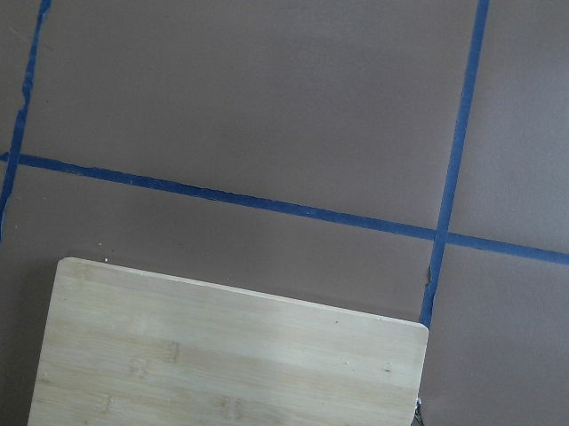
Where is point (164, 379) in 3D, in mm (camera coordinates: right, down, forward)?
(-107, 148, 363)

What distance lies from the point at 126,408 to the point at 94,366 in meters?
0.046

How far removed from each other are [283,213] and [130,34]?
0.731 ft

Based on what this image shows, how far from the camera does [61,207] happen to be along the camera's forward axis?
0.383 meters

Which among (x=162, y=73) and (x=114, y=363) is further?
(x=162, y=73)

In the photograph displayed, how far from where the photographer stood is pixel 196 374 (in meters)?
0.363

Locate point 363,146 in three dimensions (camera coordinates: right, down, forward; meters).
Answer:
(0.072, -0.061, 0.383)

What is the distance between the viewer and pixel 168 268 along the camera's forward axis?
381 millimetres

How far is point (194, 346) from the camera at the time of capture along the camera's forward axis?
1.195 ft

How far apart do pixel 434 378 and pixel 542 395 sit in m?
0.102

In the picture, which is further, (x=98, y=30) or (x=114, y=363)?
(x=98, y=30)

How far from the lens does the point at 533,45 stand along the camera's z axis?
0.385m

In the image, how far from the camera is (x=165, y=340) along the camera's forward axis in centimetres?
36.4

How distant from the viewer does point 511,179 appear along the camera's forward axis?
0.381 m

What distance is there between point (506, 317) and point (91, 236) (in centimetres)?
39.1

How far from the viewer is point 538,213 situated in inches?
14.96

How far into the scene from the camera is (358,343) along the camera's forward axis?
36.4 cm

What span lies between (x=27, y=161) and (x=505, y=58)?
459 mm

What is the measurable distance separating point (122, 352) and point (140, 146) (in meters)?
0.187

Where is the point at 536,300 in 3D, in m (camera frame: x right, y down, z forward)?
(0.231, 0.082, 0.378)
